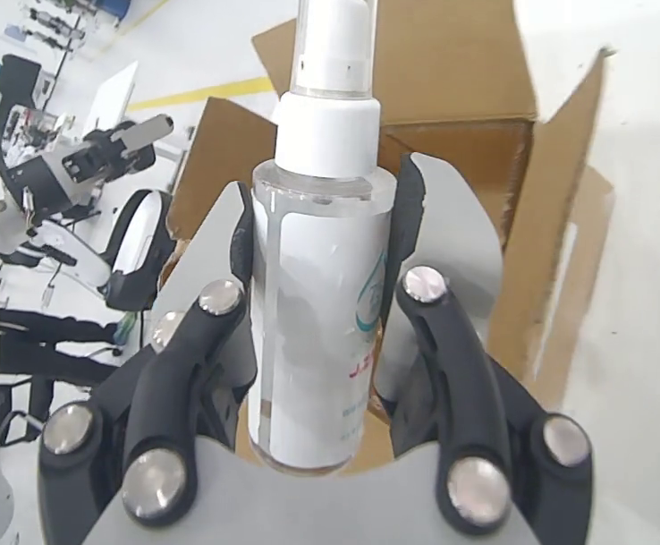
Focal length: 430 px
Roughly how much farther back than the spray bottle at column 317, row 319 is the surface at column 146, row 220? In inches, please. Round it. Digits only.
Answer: 84
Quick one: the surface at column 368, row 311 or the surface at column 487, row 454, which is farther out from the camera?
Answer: surface at column 368, row 311
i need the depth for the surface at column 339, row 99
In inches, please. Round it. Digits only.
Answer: 4
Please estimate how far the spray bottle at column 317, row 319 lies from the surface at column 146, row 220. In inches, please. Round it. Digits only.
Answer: 93
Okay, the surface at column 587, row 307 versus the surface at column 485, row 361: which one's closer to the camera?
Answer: surface at column 485, row 361
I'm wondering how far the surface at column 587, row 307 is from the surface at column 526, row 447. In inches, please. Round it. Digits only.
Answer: 15
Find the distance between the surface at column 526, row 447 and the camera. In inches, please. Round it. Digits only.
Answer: 3
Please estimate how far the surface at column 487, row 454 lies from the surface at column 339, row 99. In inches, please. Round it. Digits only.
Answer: 3
